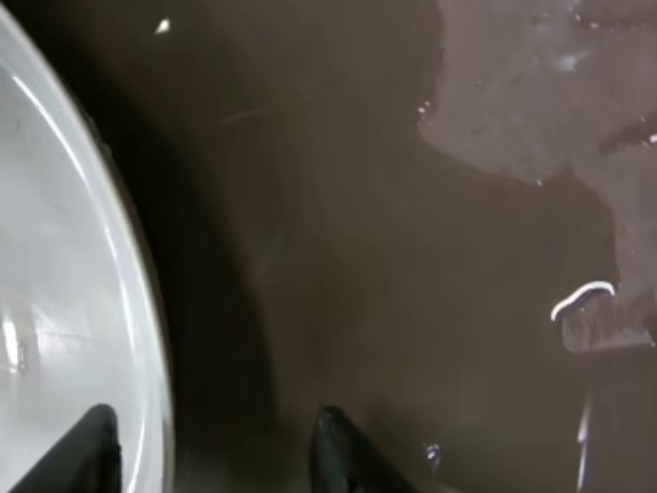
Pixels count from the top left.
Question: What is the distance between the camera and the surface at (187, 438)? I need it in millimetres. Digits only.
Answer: 117

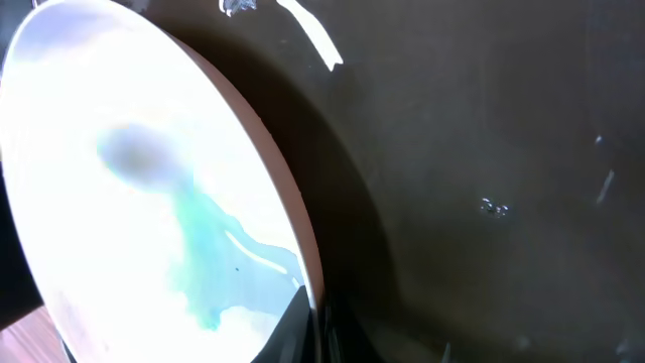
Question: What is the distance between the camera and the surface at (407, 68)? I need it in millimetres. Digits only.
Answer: 76

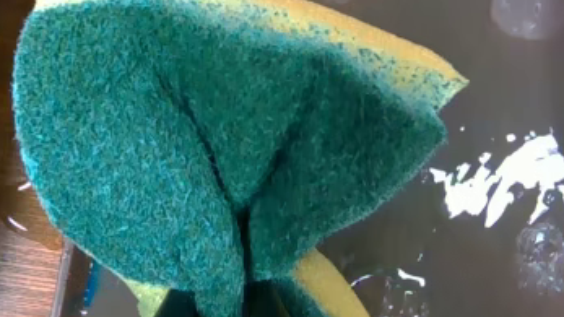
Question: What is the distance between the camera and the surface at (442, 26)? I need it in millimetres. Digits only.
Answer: 246

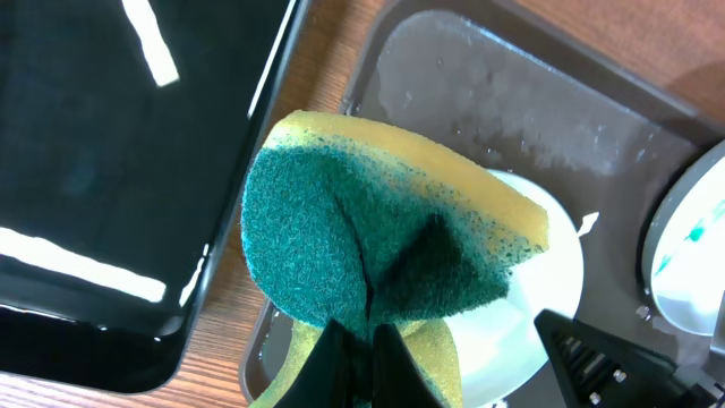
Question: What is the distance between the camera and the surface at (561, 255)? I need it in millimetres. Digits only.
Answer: 251

